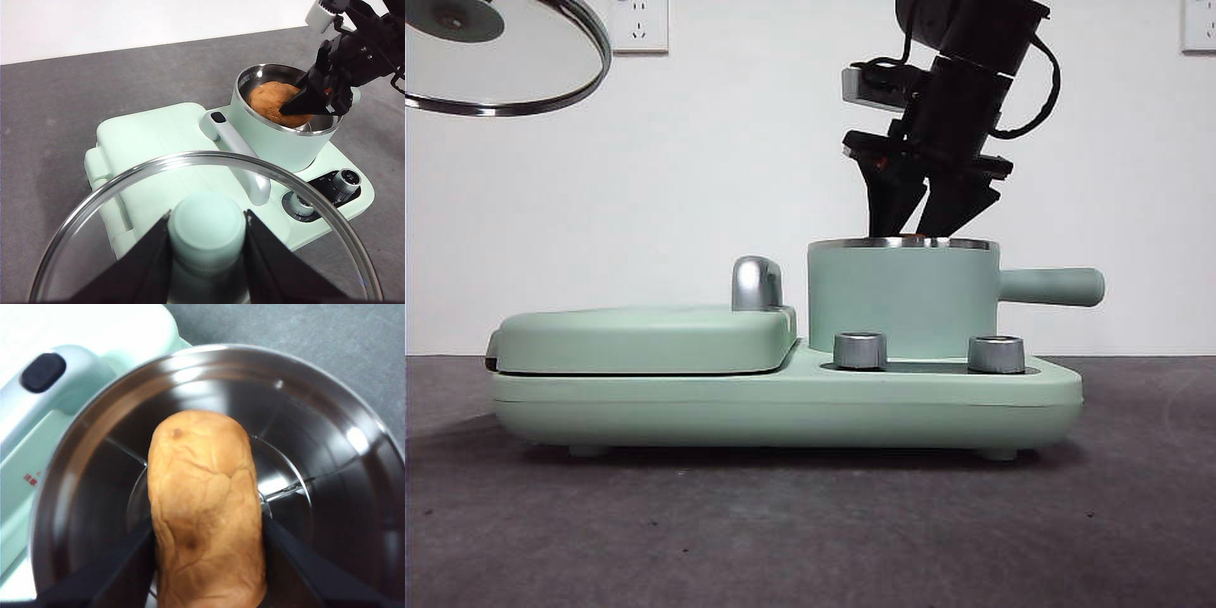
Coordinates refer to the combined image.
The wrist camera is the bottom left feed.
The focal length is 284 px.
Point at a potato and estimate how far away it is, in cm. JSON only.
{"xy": [204, 494], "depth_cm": 10.0}
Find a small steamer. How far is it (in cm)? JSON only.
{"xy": [70, 462], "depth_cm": 12.3}
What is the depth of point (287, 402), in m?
0.14
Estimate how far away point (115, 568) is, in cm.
8.0
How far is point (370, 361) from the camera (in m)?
0.29
